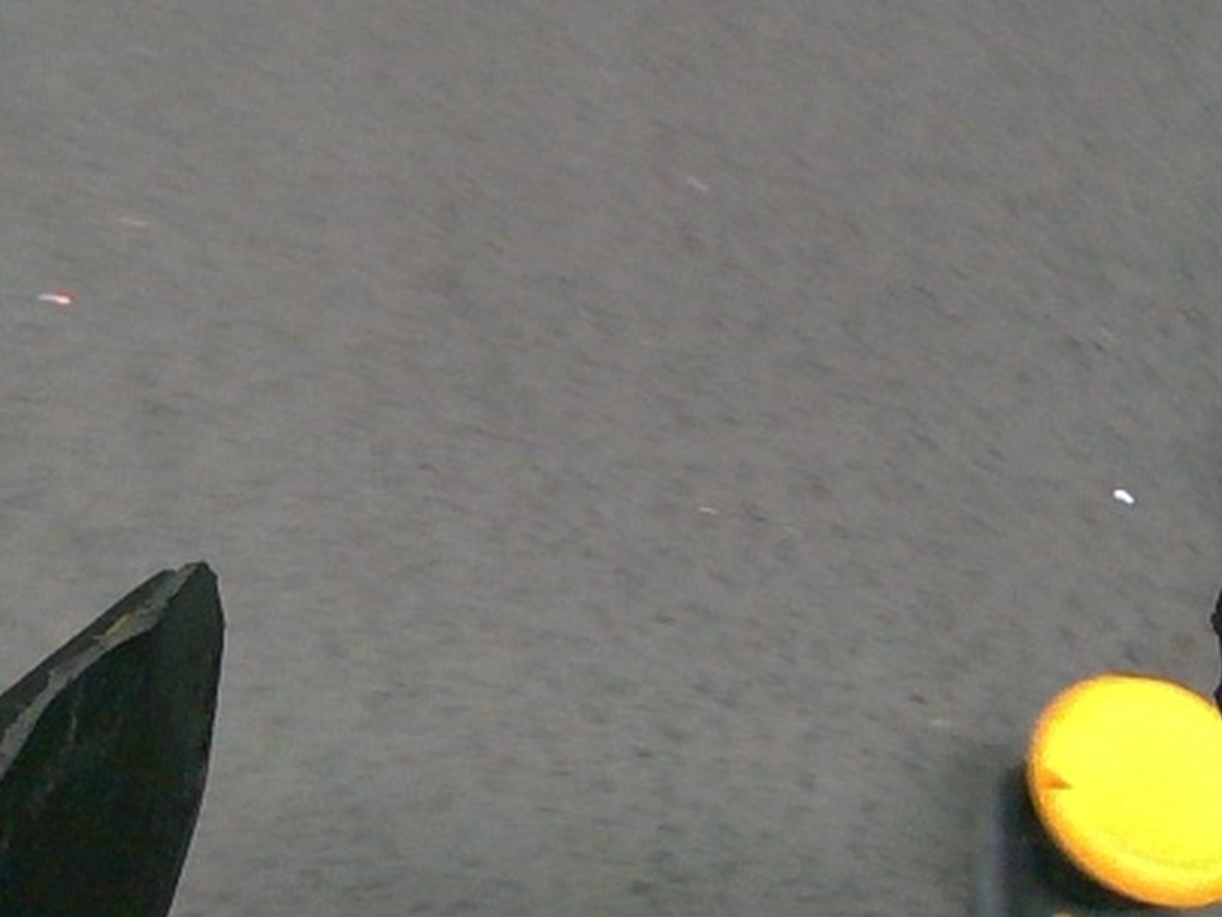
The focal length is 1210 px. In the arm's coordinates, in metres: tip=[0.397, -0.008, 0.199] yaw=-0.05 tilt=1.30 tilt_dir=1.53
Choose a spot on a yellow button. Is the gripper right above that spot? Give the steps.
Yellow button: pixel (1141, 797)
Where the gripper would land: below the picture
Offset right in the picture ≈ 0.081 m
Offset up in the picture ≈ 0.027 m
Picture right, in the arm's axes = (cos(yaw), sin(yaw)) = (cos(-0.05), sin(-0.05)) = (0.999, -0.050)
Picture up, in the arm's axes = (-sin(yaw), cos(yaw)) = (0.050, 0.999)
Move = offset right · picture right + offset up · picture up = 0.081 · (0.999, -0.050) + 0.027 · (0.050, 0.999) = (0.082, 0.023) m
Goal = tip + move = (0.397, -0.008) + (0.082, 0.023) = (0.479, 0.015) m
Length of the move = √(0.082² + 0.023²) = 0.085 m
Lined up (within 0.02 m)? 0.085 ≥ 0.02, so no
